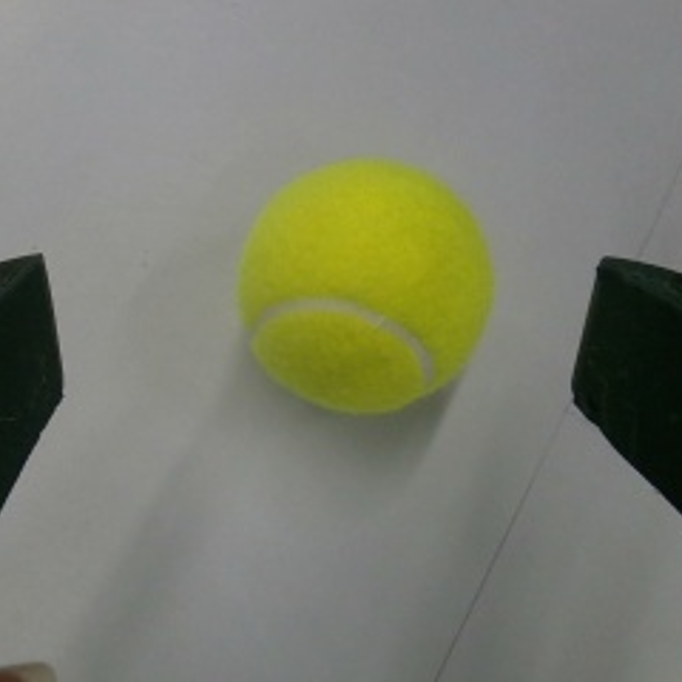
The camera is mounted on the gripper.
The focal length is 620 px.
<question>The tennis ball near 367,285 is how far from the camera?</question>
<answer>0.134 m</answer>
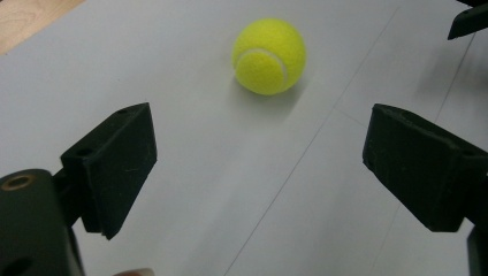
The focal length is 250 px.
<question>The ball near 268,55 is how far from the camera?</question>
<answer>0.197 m</answer>
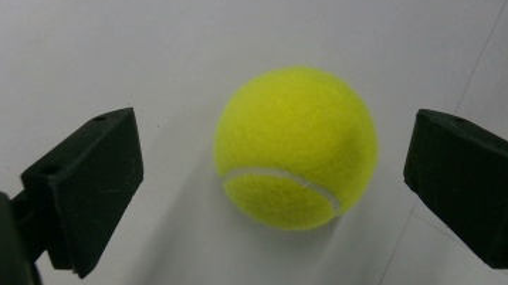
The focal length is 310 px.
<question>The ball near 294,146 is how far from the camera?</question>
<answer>0.098 m</answer>
